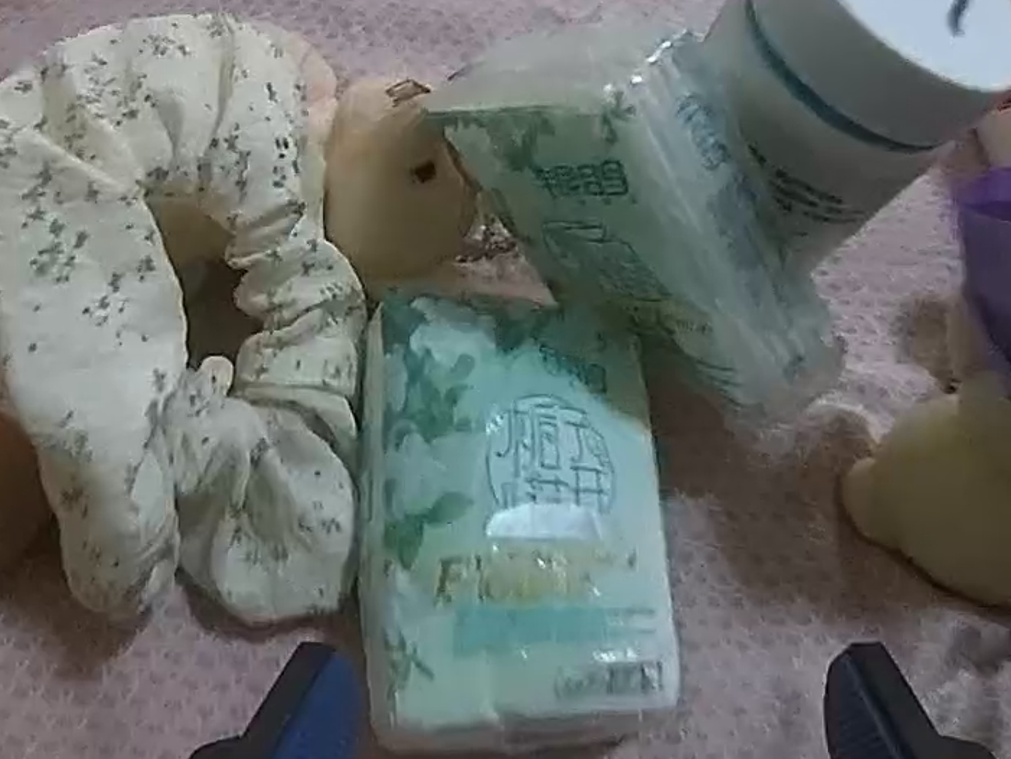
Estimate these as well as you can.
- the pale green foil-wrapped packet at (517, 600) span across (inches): 2.0
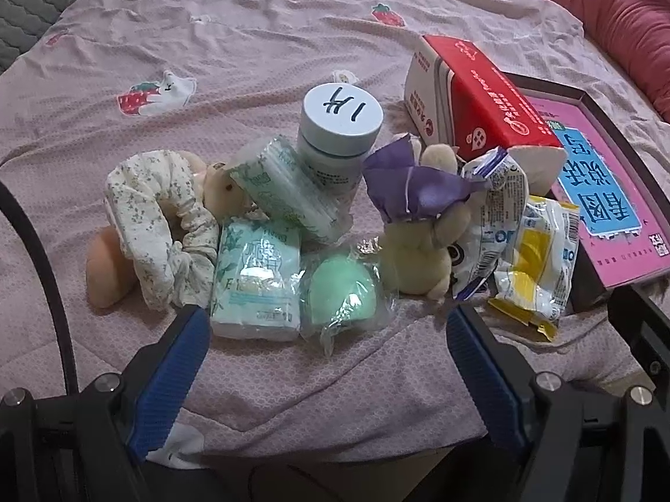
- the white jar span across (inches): 1.7
